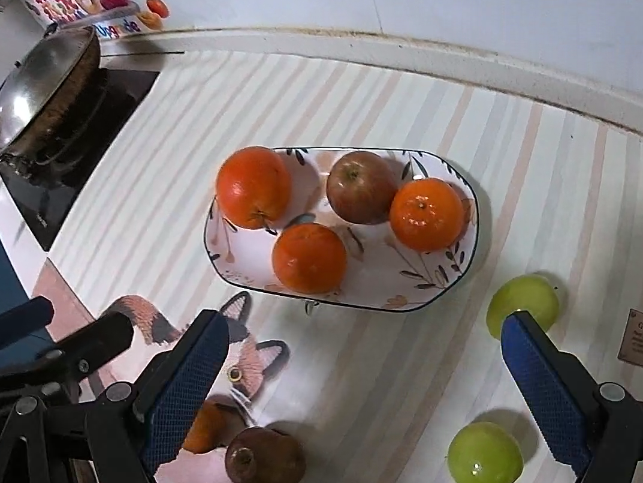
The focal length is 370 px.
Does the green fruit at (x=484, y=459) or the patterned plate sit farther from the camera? The patterned plate
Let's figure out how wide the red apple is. 0.058 meters
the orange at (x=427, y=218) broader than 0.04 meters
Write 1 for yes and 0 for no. 1
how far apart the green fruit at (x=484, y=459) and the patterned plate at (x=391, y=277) 0.174 meters
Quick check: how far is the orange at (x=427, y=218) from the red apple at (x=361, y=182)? 0.062 meters
